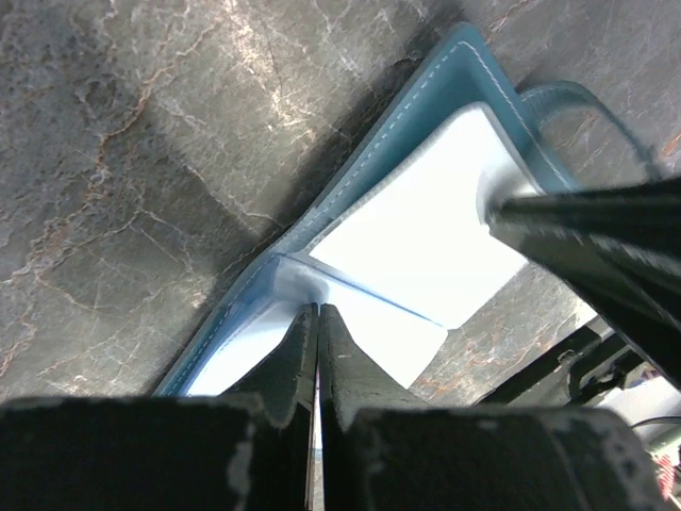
**Question:** Estimate depth: the surface at (114, 260). Report lengths in cm. Digits only.
**Answer:** 11.3

**Question:** How far is the surface at (54, 51) to the surface at (23, 286), in cm? Digits only.
**Answer:** 5.5

**Question:** Could you check which is nearer to the camera, the surface at (231, 224) or the surface at (54, 51)?
**Answer:** surface at (54, 51)

**Question:** delta depth the surface at (605, 77) vs the surface at (23, 286), in cm? Digits only.
**Answer:** 5.2

**Question:** Which is closest to the camera between the surface at (31, 158) and the surface at (494, 199)?
**Answer:** surface at (31, 158)

